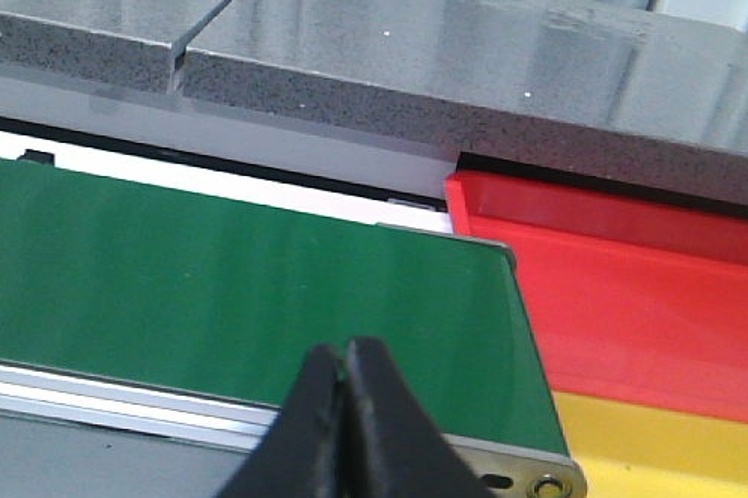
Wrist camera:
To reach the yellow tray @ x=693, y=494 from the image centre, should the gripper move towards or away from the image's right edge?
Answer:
towards
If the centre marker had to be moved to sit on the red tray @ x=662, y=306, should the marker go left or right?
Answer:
right
